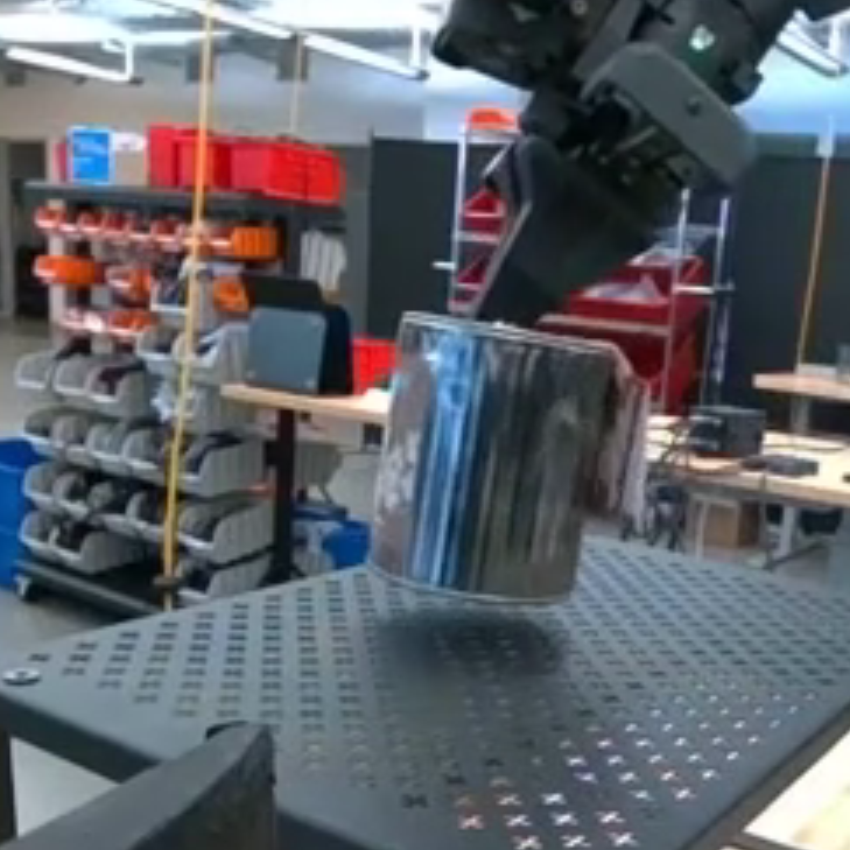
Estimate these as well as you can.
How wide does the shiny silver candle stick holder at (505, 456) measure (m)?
Approx. 0.093m.
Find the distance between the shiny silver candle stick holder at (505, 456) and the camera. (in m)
Approx. 0.385m.
